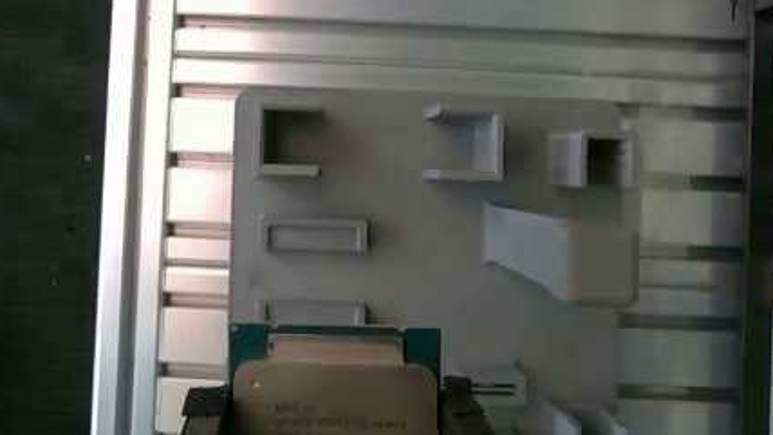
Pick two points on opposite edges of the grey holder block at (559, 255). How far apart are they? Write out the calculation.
Real size ≈ 2.9 cm
Endpoints: (552, 294), (566, 220)
Size in the image = √((566 − 552)² + (294 − 220)²) = 75 px
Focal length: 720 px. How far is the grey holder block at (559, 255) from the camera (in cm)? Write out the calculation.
Distance from the camera = focal length × real size ÷ size in the image = 720 × 2.9 ÷ 75 = 27.8 cm
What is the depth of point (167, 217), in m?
0.414
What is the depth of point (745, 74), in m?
0.406
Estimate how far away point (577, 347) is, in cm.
39.7
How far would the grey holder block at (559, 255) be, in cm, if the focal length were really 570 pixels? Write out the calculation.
Distance from the camera = focal length × real size ÷ size in the image = 570 × 2.9 ÷ 75 = 22.0 cm
